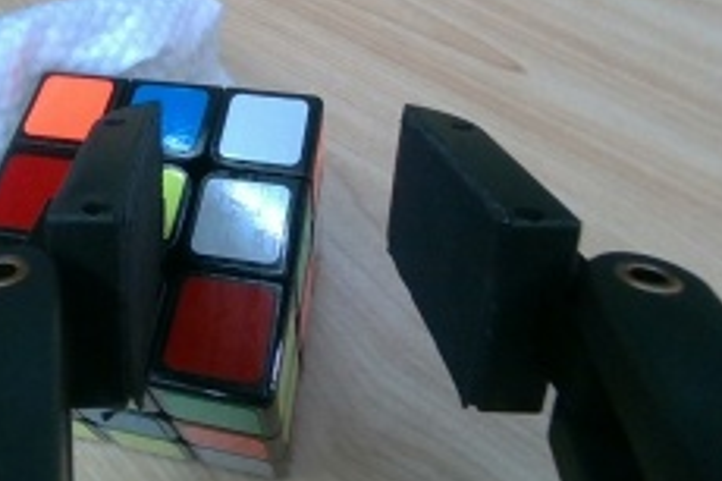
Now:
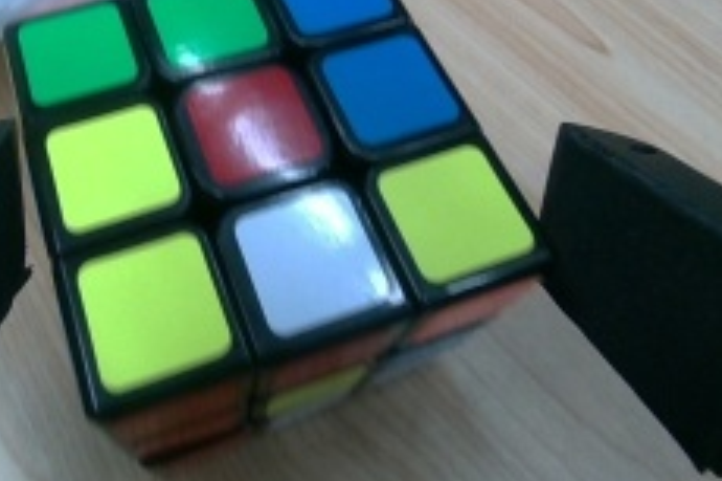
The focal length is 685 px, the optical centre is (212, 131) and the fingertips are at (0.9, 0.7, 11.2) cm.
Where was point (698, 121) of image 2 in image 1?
[610, 111]
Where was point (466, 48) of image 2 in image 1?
[405, 93]
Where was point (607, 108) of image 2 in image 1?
[531, 116]
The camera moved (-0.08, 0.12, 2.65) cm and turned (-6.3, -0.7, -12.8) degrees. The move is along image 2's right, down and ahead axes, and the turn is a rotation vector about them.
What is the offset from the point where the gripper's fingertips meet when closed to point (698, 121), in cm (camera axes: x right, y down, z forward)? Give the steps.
Same point in image 1: (610, 111)
Lens distortion: small
Without the rotation = (610, 111) rotated by (6.3, 0.7, 12.8) degrees = (625, 126)
Disparity in x = 625 - 698 = -73 px
Pixels from centre = 625 - 212 = 413 px
Depth = (focal length × move right - pixels from centre × move ahead) / disparity = (685 × (-0.08) - 413 × 2.65) / (-73) = (-54.8 - 1094.45) / (-73) = -1149.25 / (-73) = 15.7 cm
Right of the camera = (x - centre x) × depth / focal length = (698 - 212) × 15.7 / 685 = 11.1 cm
Down from the camera = (y - centre y) × depth / focal length = (121 - 131) × 15.7 / 685 = -0.2 cm
Offset = (right, down, depth) - fingertips = (11.1, -0.2, 15.7) - (0.9, 0.7, 11.2) = (10.2, -0.9, 4.5) cm
Is that point where the fingertips would close? no
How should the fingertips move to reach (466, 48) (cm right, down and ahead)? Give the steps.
Same point in image 1: (405, 93)
Lens distortion: small
Without the rotation = (405, 93) rotated by (6.3, 0.7, 12.8) degrees = (428, 63)
Disparity in x = 428 - 466 = -38 px
Pixels from centre = 428 - 212 = 216 px
Depth = (focal length × move right - pixels from centre × move ahead) / disparity = (685 × (-0.08) - 216 × 2.65) / (-38) = (-54.8 - 572.4) / (-38) = -627.2 / (-38) = 16.5 cm
Right of the camera = (x - centre x) × depth / focal length = (466 - 212) × 16.5 / 685 = 6.1 cm
Down from the camera = (y - centre y) × depth / focal length = (48 - 131) × 16.5 / 685 = -2.0 cm
Offset = (right, down, depth) - fingertips = (6.1, -2.0, 16.5) - (0.9, 0.7, 11.2) = (5.2, -2.7, 5.3) cm
Is that point where the fingertips would close? no
